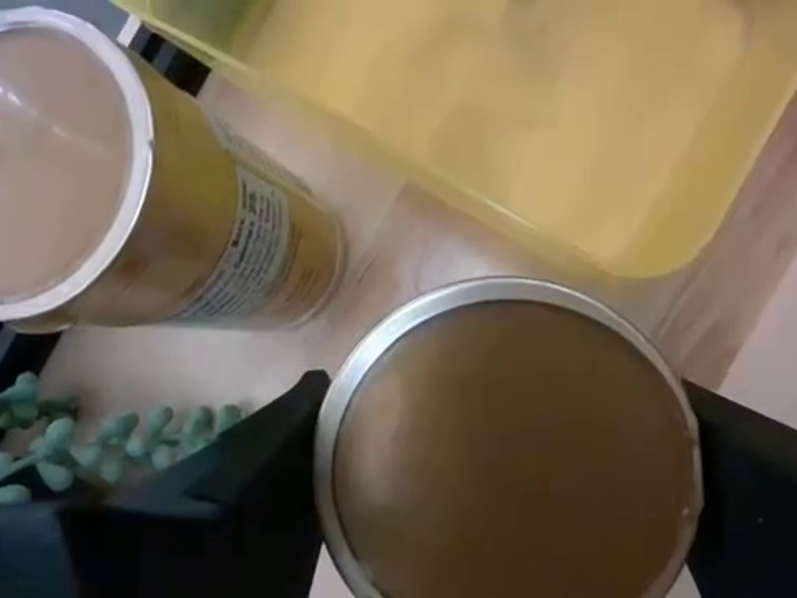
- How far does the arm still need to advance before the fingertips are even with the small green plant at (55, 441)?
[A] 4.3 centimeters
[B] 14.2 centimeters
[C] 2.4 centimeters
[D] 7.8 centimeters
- [A]
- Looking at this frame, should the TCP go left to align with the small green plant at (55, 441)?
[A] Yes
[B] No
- [A]
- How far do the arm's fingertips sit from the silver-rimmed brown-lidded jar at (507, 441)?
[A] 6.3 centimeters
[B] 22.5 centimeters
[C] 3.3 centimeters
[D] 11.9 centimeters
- [C]
